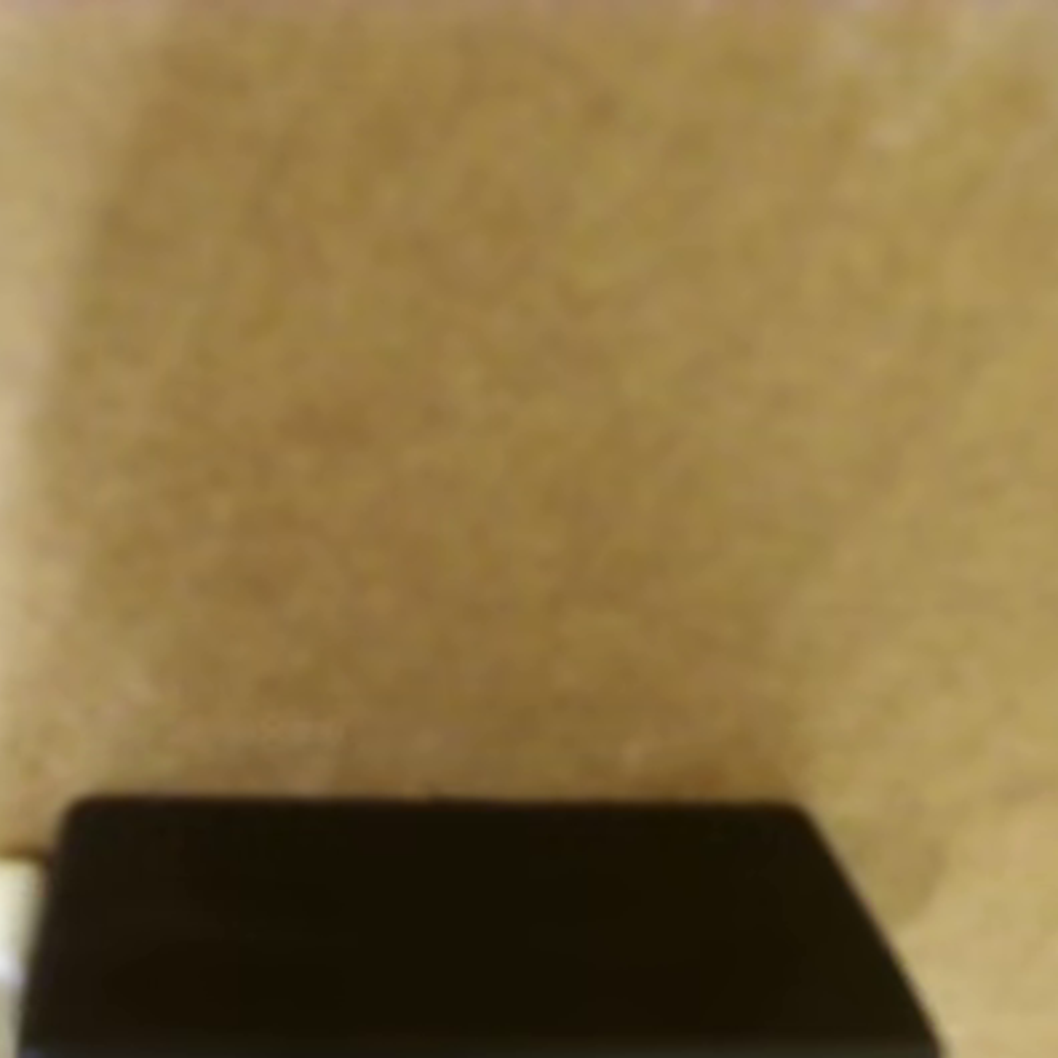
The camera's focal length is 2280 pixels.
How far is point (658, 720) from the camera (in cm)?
10.8
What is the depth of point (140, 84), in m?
0.087
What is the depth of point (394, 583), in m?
0.102
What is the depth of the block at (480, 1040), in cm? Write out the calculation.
Real span: about 3.9 cm
Endpoints: (22, 1040), (936, 1040)
Apparent span = 936 - 22 = 914 px
Distance from the camera = focal length * real span / apparent span = 2280 * 3.9 / 914 = 9.7 cm
